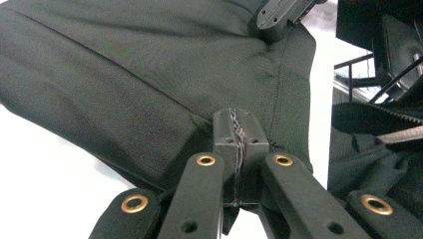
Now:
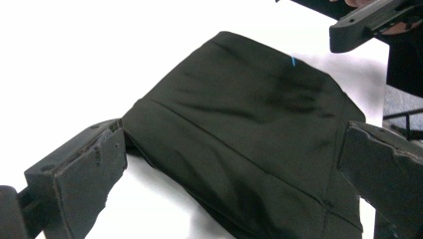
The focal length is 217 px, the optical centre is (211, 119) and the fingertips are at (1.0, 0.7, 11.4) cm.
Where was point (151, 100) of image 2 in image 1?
[9, 9]
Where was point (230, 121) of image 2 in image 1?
[144, 43]
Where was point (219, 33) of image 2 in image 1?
out of view
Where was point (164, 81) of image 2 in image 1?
out of view
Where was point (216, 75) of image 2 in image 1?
out of view
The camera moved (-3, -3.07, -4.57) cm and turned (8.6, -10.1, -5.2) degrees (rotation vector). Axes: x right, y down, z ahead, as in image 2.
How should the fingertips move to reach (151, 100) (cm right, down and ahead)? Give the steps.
Same point in image 1: (9, 9)
Lens distortion: small
Without the rotation = (9, 9) rotated by (-8.6, 10.1, 5.2) degrees = (87, 45)
Shift in x = 87 - 151 = -64 px
Pixels from centre = 87 - 211 = -124 px
Depth = (focal length * move right - pixels from centre * move ahead) / shift = (217 * (-3) - (-124) * (-4.57)) / (-64) = (-651 - 566.68) / (-64) = -1217.68 / (-64) = 19.0 cm
Right of the camera = (x - centre x) * depth / focal length = (151 - 211) * 19.0 / 217 = -5.3 cm
Down from the camera = (y - centre y) * depth / focal length = (100 - 119) * 19.0 / 217 = -1.7 cm
From the fingertips = (right, down, depth) - fingertips = (-5.3, -1.7, 19.0) - (1.0, 0.7, 11.4) = (-6.3, -2.4, 7.6) cm
Between the fingers? no
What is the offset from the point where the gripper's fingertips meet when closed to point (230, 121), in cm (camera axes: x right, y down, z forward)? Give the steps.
Same point in image 1: (144, 43)
Lens distortion: small
Without the rotation = (144, 43) rotated by (-8.6, 10.1, 5.2) degrees = (191, 76)
Shift in y = 76 - 121 = -45 px
Pixels from centre = 76 - 119 = -43 px
Depth = (focal length * move down - pixels from centre * move ahead) / shift = (217 * (-3.07) - (-43) * (-4.57)) / (-45) = (-666.19 - 196.51) / (-45) = -862.7 / (-45) = 19.2 cm
Right of the camera = (x - centre x) * depth / focal length = (230 - 211) * 19.2 / 217 = 1.7 cm
Down from the camera = (y - centre y) * depth / focal length = (121 - 119) * 19.2 / 217 = 0.2 cm
From the fingertips = (right, down, depth) - fingertips = (1.7, 0.2, 19.2) - (1.0, 0.7, 11.4) = (0.7, -0.5, 7.8) cm
Between the fingers? no
